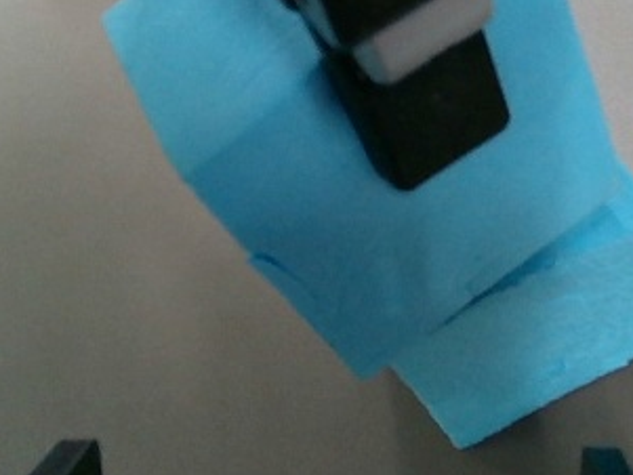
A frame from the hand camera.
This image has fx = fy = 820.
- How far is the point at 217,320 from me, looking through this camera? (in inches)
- 10.1 inches.
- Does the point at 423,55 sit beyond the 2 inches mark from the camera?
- Yep.
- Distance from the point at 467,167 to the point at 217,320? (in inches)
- 5.5 inches.
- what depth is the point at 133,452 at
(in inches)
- 9.6 inches.
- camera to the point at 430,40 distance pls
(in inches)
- 4.0 inches.
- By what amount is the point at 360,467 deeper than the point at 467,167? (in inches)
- 3.2 inches.
